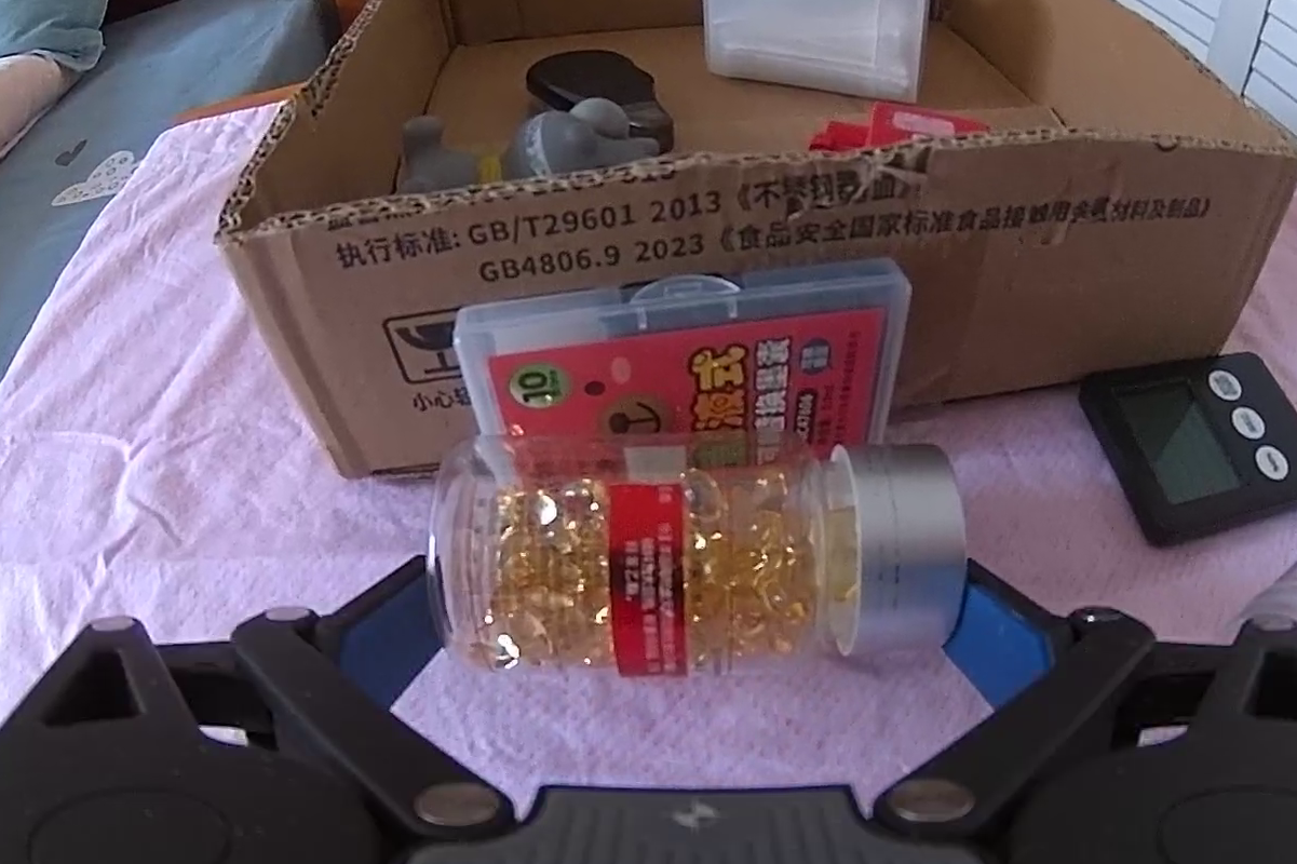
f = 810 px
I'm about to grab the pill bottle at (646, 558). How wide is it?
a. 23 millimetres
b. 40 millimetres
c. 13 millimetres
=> b
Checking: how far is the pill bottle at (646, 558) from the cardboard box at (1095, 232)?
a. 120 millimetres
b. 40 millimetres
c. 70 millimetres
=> a
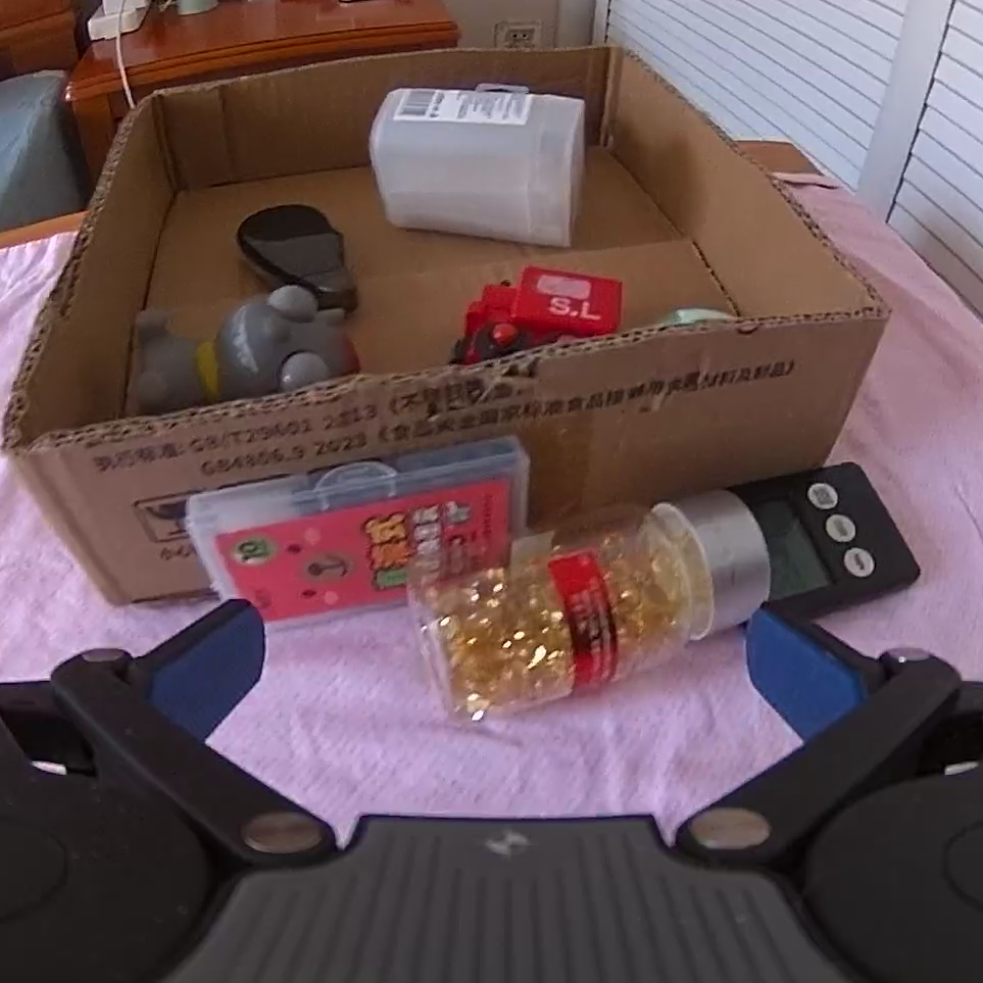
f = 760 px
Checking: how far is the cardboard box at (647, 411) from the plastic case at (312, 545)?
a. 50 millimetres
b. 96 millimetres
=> b
